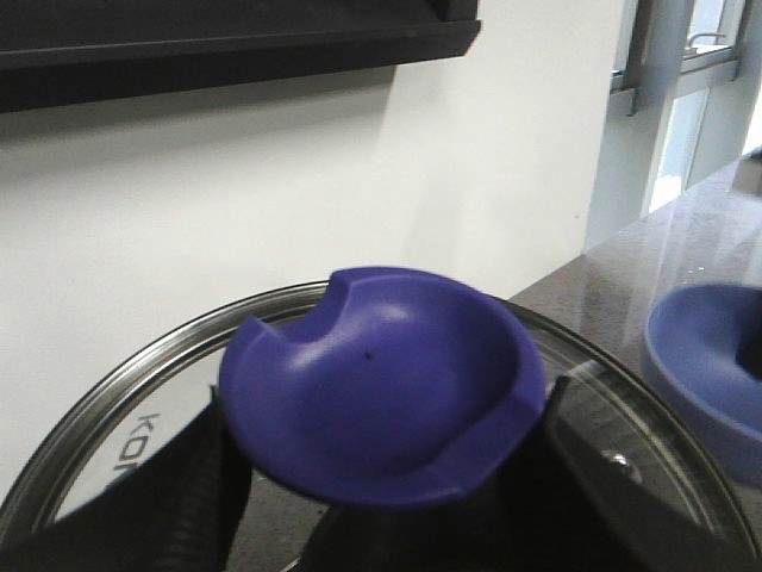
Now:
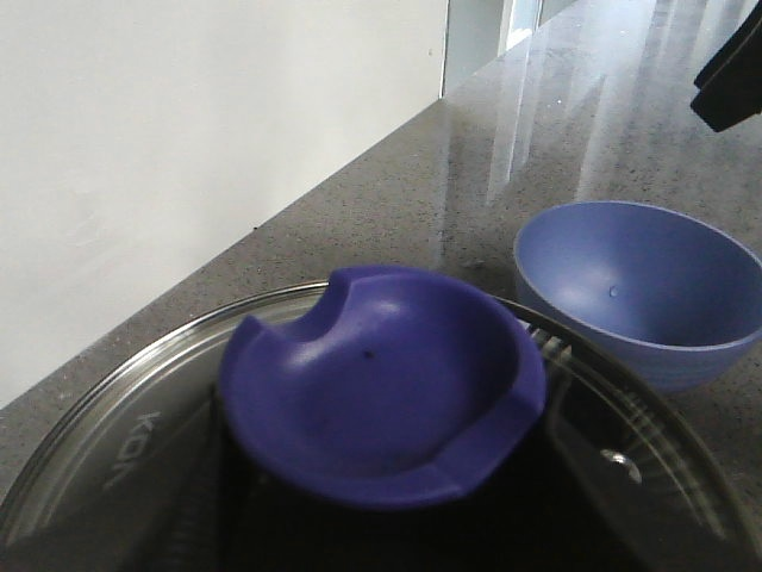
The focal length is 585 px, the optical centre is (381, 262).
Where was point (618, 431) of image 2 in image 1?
on the gripper
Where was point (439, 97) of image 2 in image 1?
[582, 253]
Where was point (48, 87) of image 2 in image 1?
[297, 251]
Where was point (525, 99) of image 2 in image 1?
[666, 262]
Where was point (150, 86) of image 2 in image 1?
[358, 249]
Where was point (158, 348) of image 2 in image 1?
moved
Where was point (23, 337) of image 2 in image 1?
hidden
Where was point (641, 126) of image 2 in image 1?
out of view
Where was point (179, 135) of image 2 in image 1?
hidden
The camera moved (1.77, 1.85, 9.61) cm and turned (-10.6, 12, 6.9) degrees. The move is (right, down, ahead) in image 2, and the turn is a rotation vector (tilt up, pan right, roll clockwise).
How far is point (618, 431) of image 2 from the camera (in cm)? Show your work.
Match in image 1: it moves with the camera, so can't triangulate
Depth by eye ≈ 9.6 cm
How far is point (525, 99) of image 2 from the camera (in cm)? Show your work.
Match in image 1: (666, 262)
Lens distortion: small
Corrected for the turn = (666, 262) rotated by (10.6, -12, -6.9) degrees = (523, 131)
Shift in y = 131 - 99 = 32 px
Pixels from centre = 131 - 262 = -131 px
Depth = (focal length * move down - pixels from centre * move ahead) / shift = (585 * 1.85 - (-131) * 9.61) / 32 = (1082.25 - (-1258.91)) / 32 = 2341.16 / 32 = 73.2 cm
